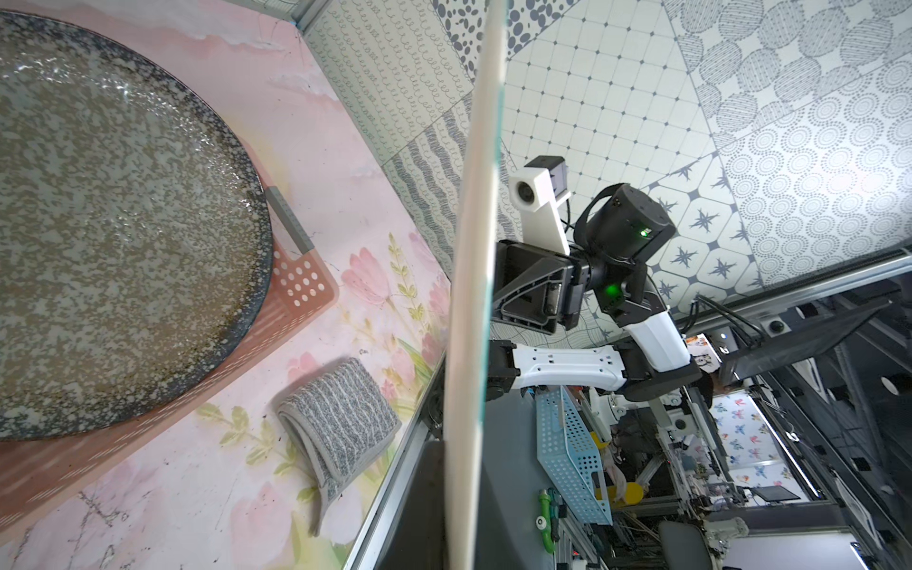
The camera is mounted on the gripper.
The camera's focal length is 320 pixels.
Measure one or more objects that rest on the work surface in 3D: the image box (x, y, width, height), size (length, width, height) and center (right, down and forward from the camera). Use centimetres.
1. gray folded cloth: [277, 358, 124, 176], [13.5, 11.5, 4.0], [-13.9, 16.7, 39.5] cm

